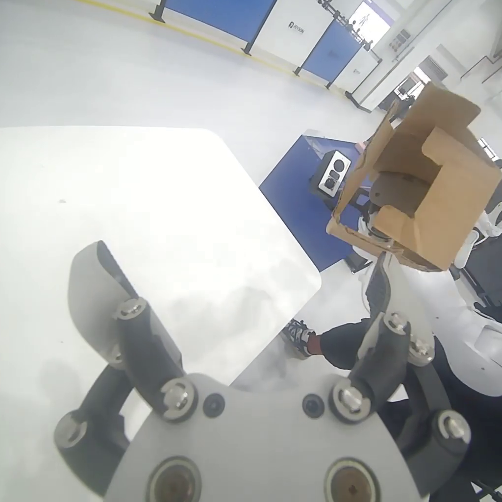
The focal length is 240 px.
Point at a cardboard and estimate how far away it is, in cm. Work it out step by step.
Position in the image: (433, 146)
Edges: (365, 148), (480, 213)
Size in pixels = sqrt((480 - 365)**2 + (213 - 148)**2) = 132 px
Physical size ~ 8.9 cm
Depth = focal length * physical size / size in pixels = 240 * 8.9 / 132 = 16.2 cm
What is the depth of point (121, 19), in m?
2.085
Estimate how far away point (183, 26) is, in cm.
270.9
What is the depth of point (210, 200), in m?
0.588
